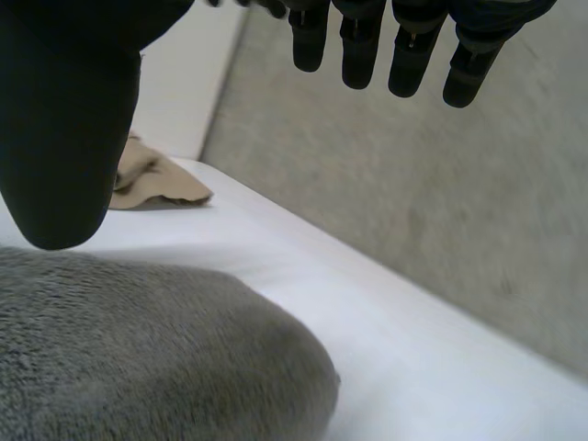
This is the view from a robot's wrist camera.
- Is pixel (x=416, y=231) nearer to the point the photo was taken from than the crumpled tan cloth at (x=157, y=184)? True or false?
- False
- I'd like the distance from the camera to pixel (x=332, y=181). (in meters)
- 0.773 meters
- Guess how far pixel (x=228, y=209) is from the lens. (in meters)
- 0.657 meters
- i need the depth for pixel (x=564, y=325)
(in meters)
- 0.545 meters
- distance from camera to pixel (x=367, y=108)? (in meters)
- 0.724 meters
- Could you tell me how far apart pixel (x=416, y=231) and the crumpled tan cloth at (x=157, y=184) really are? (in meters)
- 0.458 meters
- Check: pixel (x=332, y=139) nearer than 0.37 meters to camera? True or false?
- False
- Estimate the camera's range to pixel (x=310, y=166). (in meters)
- 0.805 meters
